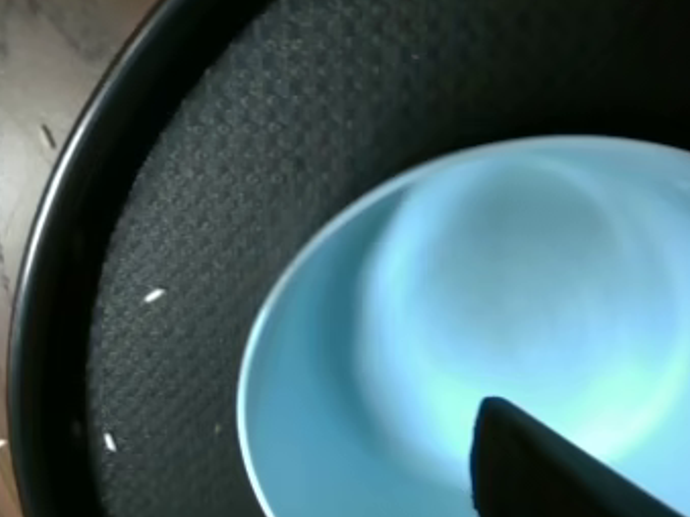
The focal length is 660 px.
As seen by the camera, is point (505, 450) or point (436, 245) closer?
point (505, 450)

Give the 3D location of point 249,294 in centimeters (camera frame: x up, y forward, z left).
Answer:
(-1.0, 18.0, 2.6)

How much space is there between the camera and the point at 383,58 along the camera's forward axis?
15.6 centimetres

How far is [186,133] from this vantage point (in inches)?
6.39

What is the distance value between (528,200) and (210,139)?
7.9 centimetres

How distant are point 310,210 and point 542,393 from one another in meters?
0.079

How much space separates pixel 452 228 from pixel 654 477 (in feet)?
0.267

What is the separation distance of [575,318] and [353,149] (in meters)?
0.071

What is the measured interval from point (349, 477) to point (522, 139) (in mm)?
97

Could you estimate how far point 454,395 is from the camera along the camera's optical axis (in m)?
0.190

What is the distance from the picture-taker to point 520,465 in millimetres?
85

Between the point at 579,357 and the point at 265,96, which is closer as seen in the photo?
the point at 265,96

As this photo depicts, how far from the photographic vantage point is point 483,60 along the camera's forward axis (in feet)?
0.515

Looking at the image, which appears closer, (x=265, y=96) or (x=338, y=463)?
(x=265, y=96)

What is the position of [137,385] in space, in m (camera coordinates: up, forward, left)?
(-0.038, 0.192, 0.062)

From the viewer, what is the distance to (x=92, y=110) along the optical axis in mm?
143

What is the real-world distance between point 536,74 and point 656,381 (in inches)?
3.36

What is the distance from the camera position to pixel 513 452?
0.087m

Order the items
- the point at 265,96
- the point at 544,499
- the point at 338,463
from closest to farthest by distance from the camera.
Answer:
the point at 544,499 < the point at 265,96 < the point at 338,463

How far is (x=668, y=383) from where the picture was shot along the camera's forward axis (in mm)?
185

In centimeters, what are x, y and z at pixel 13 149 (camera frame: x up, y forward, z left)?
(3.0, 16.8, 9.1)

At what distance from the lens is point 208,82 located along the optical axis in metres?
0.158

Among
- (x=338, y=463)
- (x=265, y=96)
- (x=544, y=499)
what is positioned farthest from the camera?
(x=338, y=463)
